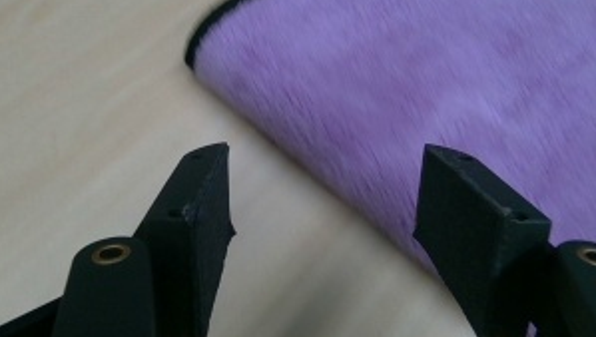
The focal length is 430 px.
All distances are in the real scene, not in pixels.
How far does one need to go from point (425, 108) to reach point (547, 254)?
0.095 meters

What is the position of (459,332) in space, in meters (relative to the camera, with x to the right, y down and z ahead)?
(0.050, 0.051, 0.138)

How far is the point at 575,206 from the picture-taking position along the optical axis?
0.142 meters

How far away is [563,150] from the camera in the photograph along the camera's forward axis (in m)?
0.153

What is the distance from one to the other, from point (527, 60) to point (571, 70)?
17 millimetres

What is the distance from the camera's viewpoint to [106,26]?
196mm

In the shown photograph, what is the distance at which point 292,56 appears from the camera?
0.163 meters

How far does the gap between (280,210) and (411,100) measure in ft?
0.206

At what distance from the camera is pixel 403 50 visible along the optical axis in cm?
17.2

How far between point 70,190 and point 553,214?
0.167 metres

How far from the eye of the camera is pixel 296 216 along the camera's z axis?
15.5 centimetres

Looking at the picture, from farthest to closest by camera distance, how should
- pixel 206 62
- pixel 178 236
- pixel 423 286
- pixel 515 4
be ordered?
pixel 515 4
pixel 206 62
pixel 423 286
pixel 178 236

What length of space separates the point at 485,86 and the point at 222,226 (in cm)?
12.0

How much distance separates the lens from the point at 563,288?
0.064 metres

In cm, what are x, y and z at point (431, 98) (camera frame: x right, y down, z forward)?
(5.0, -2.6, 16.1)

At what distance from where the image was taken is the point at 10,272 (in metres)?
0.145

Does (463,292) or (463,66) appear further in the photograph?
(463,66)

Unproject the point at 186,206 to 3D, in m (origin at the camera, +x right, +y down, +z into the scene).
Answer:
(-0.019, 0.007, 0.075)

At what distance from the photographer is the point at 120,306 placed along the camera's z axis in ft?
0.189

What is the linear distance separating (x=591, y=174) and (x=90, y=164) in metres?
0.179

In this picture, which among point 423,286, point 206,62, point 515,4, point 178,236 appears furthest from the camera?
point 515,4

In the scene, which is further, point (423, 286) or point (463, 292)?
point (423, 286)

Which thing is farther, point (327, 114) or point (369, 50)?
point (369, 50)
